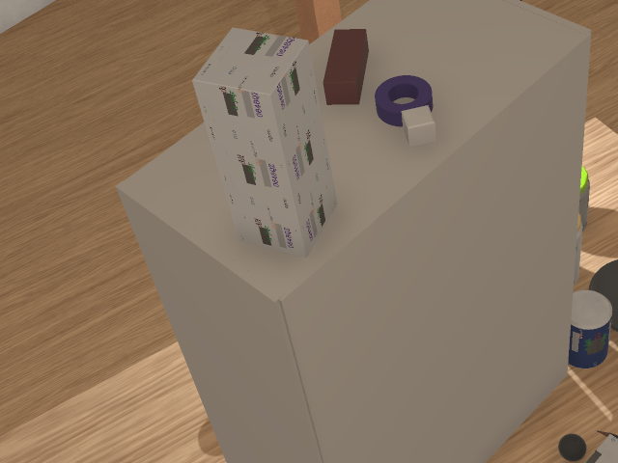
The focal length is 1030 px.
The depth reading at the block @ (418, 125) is 1.02 metres.
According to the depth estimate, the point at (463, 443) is 1.41 metres from the camera.
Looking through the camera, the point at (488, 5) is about 1.17 metres away.
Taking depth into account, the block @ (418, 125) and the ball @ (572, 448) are 0.67 metres apart.
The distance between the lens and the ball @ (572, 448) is 1.47 metres.
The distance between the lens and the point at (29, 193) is 3.24 metres.
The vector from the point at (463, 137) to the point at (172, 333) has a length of 1.86 metres.
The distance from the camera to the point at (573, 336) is 1.54 metres.
